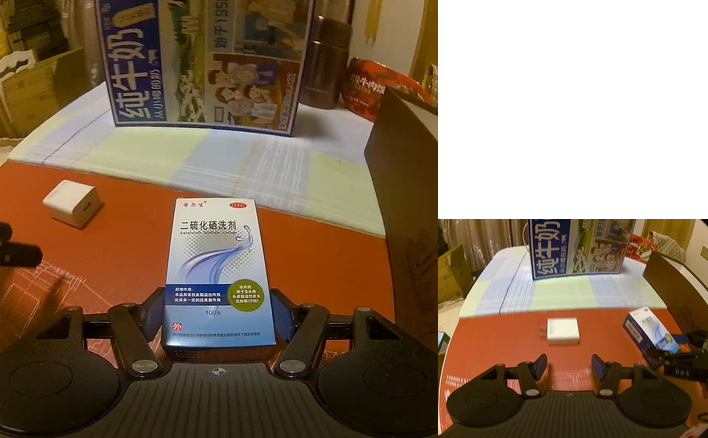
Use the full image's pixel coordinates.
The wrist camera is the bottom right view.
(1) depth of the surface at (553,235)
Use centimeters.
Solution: roughly 22.7 cm
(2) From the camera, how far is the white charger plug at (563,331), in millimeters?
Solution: roughly 200 mm
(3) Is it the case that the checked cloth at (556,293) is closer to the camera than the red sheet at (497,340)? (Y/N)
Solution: N
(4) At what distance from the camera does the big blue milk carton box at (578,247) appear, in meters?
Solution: roughly 0.268 m
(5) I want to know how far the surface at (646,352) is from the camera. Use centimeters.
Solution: roughly 19.4 cm
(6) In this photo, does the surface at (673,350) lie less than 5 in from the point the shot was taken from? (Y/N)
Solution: N
